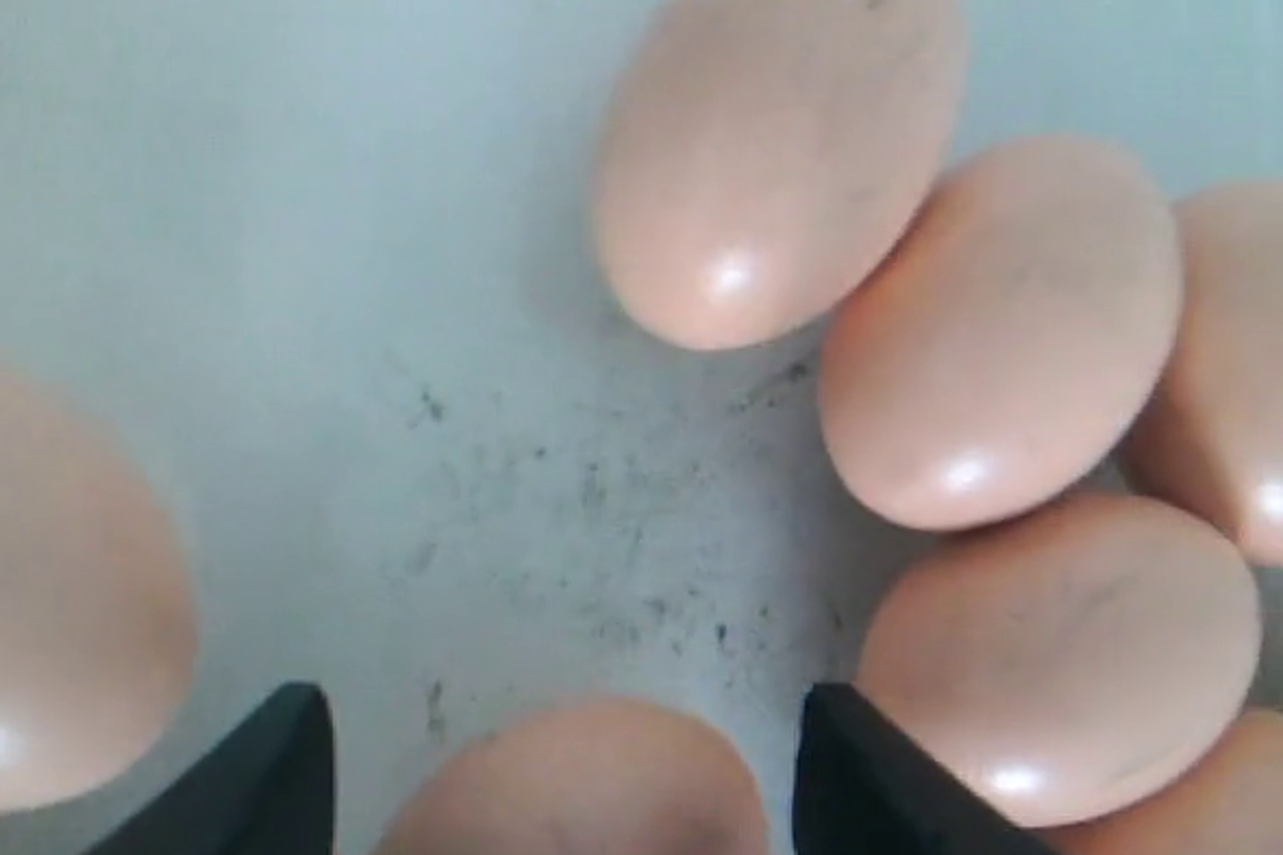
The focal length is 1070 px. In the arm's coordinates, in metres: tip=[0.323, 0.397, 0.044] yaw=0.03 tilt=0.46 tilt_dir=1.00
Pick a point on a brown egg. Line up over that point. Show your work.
Brown egg: at (1068, 653)
Spot straight below the gripper: (579, 755)
Offset right in the image: about 0.063 m
Offset up in the image: about 0.010 m
Image right, in the arm's axes = (cos(yaw), sin(yaw)) = (cos(0.03), sin(0.03)) = (1.000, 0.030)
Image up, in the arm's axes = (-sin(yaw), cos(yaw)) = (-0.030, 1.000)
Move = offset right * image right + offset up * image up = 0.063 * (1.000, 0.030) + 0.010 * (-0.030, 1.000) = (0.063, 0.012) m
Goal = tip + move = (0.323, 0.397) + (0.063, 0.012) = (0.386, 0.409) m
Length of the move = sqrt(0.063^2 + 0.012^2) = 0.064 m
Lined up to begin with (within 0.02 m)? 0.064 >= 0.02, so no
